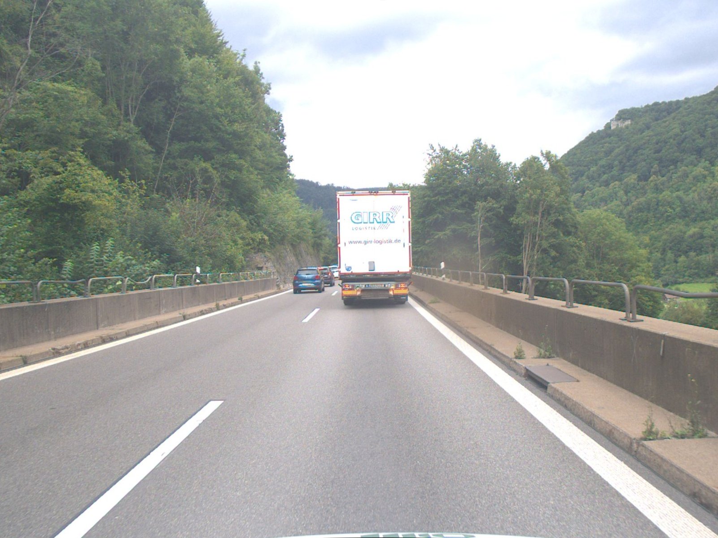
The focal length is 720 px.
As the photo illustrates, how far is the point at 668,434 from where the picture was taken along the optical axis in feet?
19.1

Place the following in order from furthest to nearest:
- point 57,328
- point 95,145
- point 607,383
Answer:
1. point 95,145
2. point 57,328
3. point 607,383

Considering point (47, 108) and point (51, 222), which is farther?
point (47, 108)

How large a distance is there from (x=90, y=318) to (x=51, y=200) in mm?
20008

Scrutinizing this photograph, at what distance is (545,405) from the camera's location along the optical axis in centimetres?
784

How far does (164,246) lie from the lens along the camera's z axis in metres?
37.5

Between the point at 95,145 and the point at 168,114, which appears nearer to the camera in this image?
the point at 95,145

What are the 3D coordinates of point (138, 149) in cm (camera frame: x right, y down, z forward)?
(-1411, -733, 4682)

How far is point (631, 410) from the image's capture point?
22.5 feet

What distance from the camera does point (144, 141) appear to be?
46.4 m

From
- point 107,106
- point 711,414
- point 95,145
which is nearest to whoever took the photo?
point 711,414

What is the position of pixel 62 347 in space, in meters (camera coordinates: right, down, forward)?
(-5.24, 1.32, 12.98)

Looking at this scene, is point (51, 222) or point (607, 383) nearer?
point (607, 383)

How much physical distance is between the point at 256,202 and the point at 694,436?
55.6 m

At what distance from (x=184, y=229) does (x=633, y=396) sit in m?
40.3

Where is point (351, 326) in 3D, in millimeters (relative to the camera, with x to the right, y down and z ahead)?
(-183, 1366, 18143)

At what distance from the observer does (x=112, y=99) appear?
46855 millimetres

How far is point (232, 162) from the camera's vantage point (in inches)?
2165

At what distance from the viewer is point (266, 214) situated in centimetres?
6022

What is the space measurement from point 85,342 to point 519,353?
816 centimetres

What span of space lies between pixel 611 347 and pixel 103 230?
3419 centimetres

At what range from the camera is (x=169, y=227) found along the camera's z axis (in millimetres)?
38867

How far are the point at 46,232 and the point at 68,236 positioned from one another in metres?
1.22
